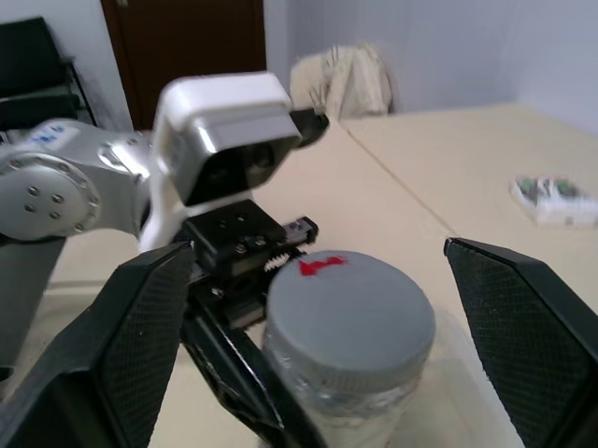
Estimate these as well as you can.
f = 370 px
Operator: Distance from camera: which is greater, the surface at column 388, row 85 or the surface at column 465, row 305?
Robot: Looks like the surface at column 388, row 85.
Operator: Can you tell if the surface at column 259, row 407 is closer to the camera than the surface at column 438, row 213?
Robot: Yes.
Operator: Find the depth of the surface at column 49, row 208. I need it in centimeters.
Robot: About 20.4 cm from the camera.
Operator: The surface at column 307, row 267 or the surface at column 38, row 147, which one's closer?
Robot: It looks like the surface at column 307, row 267 is nearer.
